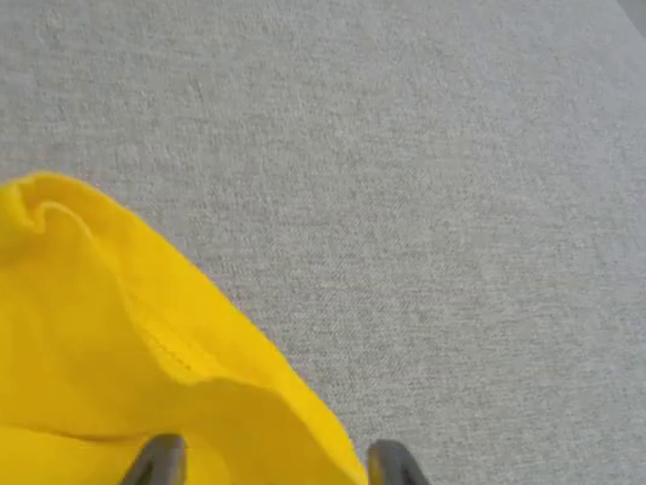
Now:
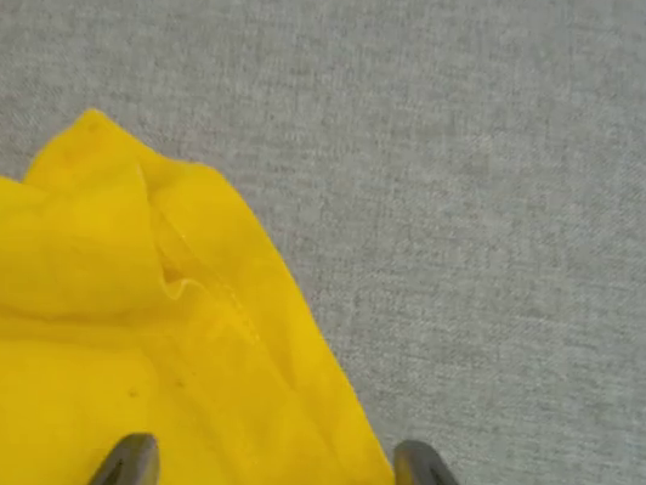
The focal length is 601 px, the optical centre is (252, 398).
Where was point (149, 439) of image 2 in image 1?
moved
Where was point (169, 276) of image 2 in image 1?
moved
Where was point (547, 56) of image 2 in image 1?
out of view
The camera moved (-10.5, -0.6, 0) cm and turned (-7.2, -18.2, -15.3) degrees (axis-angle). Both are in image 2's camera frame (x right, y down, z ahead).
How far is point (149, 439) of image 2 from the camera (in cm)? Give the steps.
Match in image 1: it moved, so can't triangulate
Depth ≈ 10.3 cm
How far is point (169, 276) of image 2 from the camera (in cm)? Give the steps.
Match in image 1: it moved, so can't triangulate
Depth ≈ 11.3 cm
